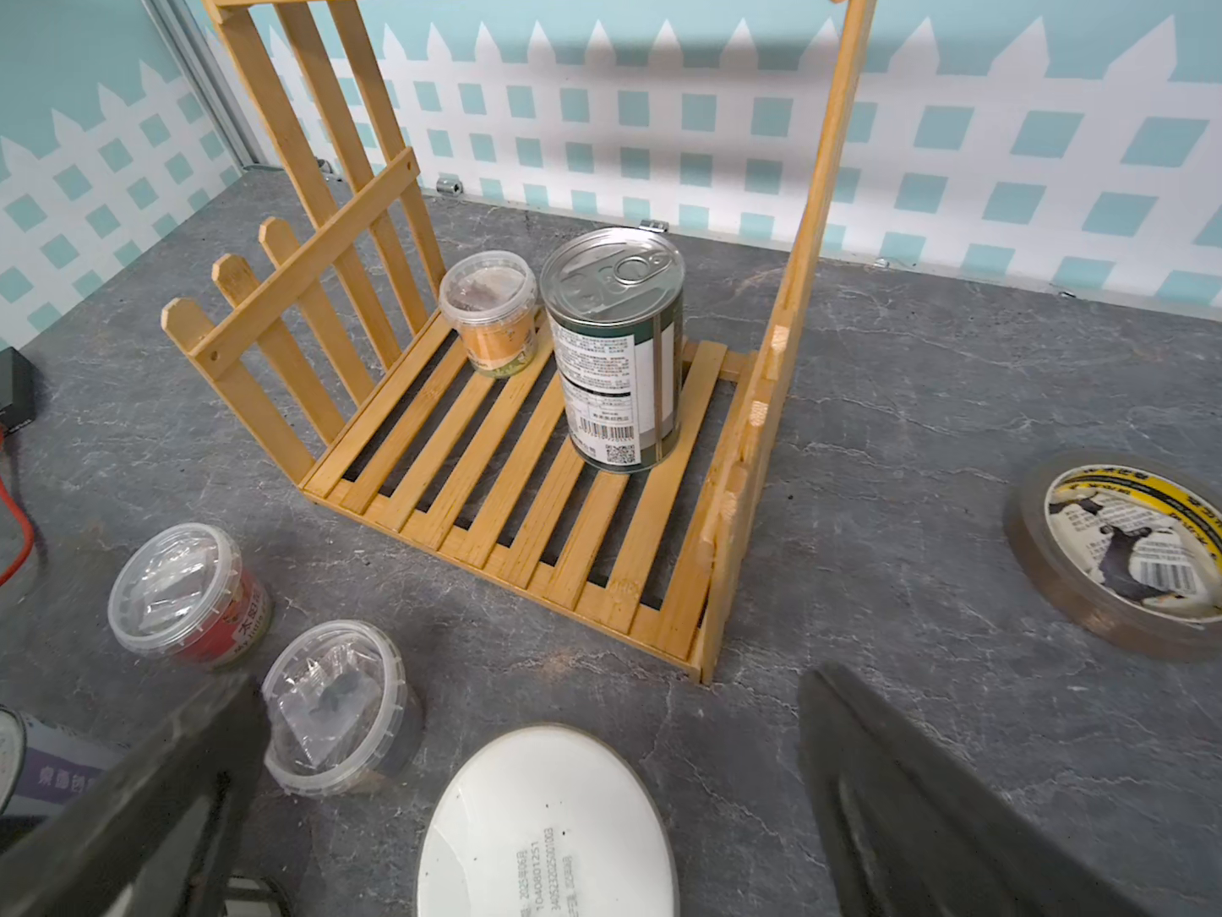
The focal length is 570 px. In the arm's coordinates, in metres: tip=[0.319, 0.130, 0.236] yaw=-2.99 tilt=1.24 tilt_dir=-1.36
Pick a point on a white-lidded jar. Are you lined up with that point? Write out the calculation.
White-lidded jar: pixel (544, 835)
Where the gripper would land if lowered vertically: (595, 849)
Offset right in the picture ~ -0.017 m
Offset up in the picture ~ 0.004 m
Picture right, in the arm's axes = (cos(yaw), sin(yaw)) = (cos(-2.99), sin(-2.99)) = (-0.989, -0.151)
Picture up, in the arm's axes = (-sin(yaw), cos(yaw)) = (0.151, -0.989)
Move = offset right * picture right + offset up * picture up = -0.017 * (-0.989, -0.151) + 0.004 * (0.151, -0.989) = (0.017, -0.001) m
Target = tip + move = (0.319, 0.130) + (0.017, -0.001) = (0.336, 0.129) m
Length of the move = sqrt(0.017**2 + (-0.001)**2) = 0.017 m
Lined up (within 0.02 m)? 0.017 < 0.02, so yes
